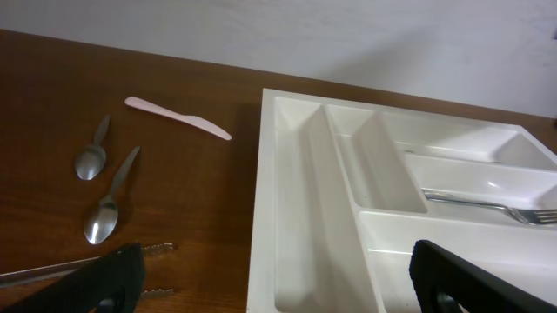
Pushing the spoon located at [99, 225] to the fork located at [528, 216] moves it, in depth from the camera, farther
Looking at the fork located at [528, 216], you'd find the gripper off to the left in this shot.
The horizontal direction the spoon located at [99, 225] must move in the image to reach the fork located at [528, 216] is right.
